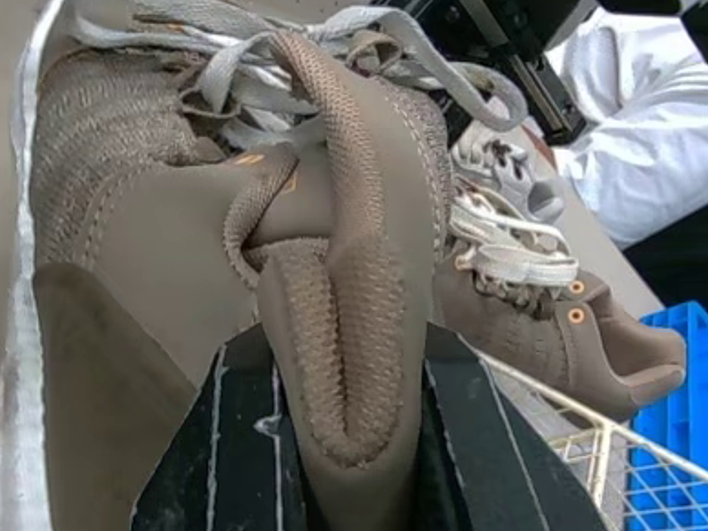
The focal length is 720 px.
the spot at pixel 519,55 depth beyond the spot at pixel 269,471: 16 centimeters
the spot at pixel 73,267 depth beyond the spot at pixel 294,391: 4 centimeters
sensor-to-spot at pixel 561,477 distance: 6 centimeters
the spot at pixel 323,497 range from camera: 6 centimeters
